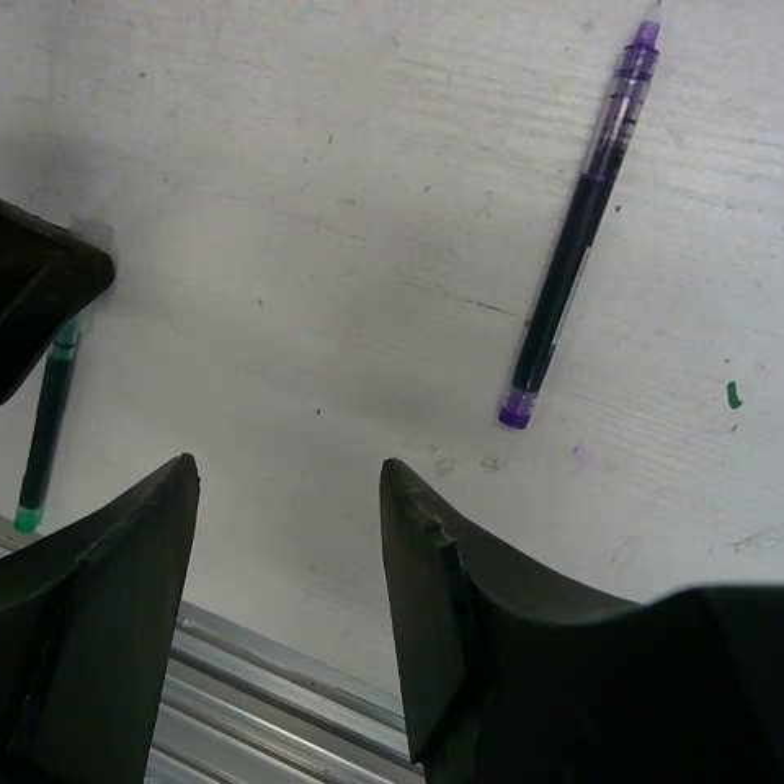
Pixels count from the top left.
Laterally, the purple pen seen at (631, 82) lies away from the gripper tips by 89mm to the right.
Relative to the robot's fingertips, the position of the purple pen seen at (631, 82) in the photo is higher.
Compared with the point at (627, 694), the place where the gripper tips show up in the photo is higher.
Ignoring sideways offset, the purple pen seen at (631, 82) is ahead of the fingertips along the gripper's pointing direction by 90mm.
